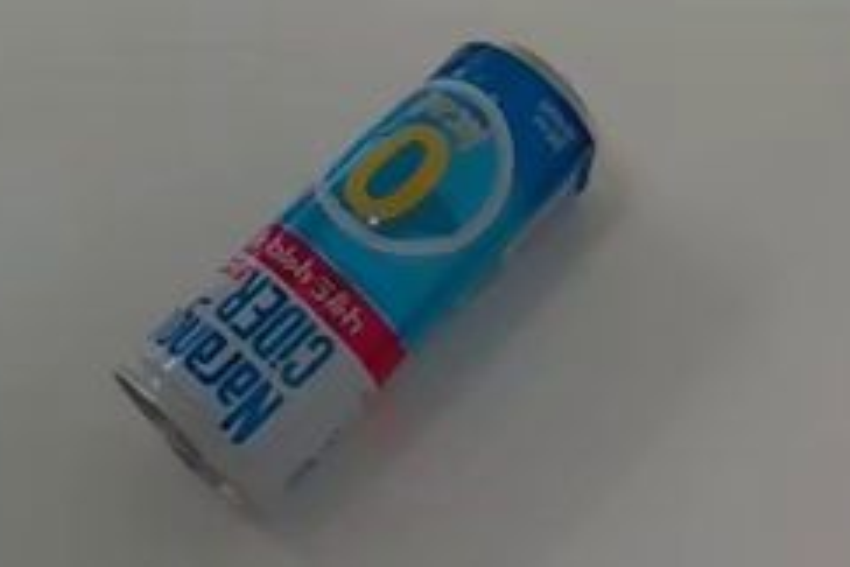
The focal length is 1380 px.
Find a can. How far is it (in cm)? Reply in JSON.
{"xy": [316, 316], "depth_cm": 32.9}
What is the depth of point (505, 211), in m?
0.348
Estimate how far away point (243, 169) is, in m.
0.414
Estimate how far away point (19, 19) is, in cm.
45.7
